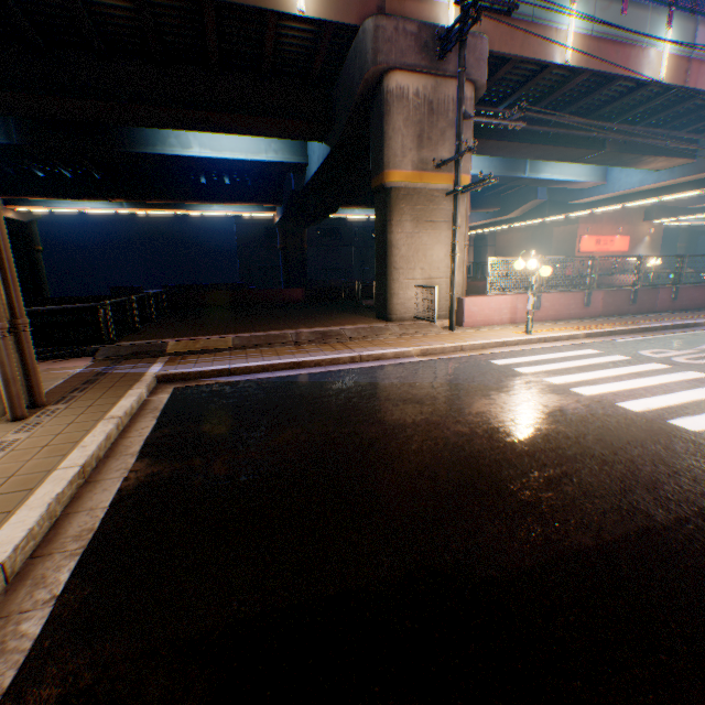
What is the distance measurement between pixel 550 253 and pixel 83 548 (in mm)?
44770

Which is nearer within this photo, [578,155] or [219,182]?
[578,155]

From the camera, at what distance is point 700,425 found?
4.79 m

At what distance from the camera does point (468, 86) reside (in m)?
11.6

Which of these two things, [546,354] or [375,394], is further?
[546,354]

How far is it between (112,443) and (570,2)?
19538 millimetres

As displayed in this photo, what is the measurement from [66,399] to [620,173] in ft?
109

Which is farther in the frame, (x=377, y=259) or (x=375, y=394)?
(x=377, y=259)

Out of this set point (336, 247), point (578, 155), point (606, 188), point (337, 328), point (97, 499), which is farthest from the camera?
point (336, 247)

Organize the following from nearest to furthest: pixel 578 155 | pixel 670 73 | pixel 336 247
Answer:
1. pixel 670 73
2. pixel 578 155
3. pixel 336 247

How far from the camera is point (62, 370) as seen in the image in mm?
7723

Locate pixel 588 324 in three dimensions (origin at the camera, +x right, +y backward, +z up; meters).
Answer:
(8.05, -12.01, 0.96)

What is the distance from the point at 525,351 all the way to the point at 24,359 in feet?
33.7

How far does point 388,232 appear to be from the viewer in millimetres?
11953

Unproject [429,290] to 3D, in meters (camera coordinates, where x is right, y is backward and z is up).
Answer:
(2.76, -12.72, 2.25)

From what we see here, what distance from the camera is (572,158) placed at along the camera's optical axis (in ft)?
64.6

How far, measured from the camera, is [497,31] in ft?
40.2

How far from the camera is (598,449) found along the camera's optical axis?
13.9 ft

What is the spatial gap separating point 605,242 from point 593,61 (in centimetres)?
2863

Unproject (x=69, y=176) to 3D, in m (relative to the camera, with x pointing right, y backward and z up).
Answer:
(-20.15, -25.14, 12.53)

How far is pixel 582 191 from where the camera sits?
2761cm

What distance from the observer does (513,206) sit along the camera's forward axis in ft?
113

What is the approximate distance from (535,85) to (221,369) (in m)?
17.7
